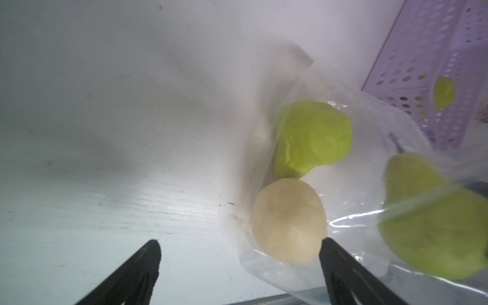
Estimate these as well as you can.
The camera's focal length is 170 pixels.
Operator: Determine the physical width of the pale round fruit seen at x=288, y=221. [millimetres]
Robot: I'd estimate 66 millimetres.
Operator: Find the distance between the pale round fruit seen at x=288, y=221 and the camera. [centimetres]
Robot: 13.9 centimetres or so.
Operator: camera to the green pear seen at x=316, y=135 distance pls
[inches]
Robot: I'd say 6.0 inches.
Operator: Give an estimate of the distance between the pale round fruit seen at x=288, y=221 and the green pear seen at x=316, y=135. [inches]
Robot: Looks like 2.9 inches.
